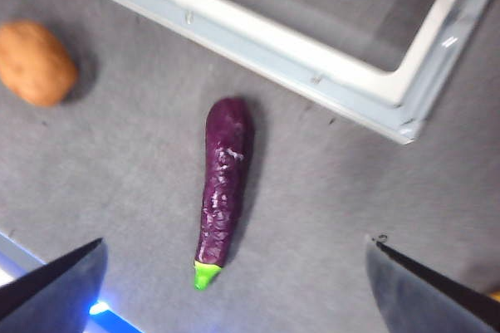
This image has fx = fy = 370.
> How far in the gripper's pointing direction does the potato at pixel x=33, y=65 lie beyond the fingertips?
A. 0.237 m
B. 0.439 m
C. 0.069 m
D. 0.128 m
A
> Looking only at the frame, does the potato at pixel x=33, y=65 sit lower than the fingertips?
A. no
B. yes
A
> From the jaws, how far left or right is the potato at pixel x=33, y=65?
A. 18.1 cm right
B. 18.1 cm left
B
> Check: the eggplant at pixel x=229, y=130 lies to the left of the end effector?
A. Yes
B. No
A
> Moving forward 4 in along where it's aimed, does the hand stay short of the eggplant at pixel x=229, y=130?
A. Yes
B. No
A
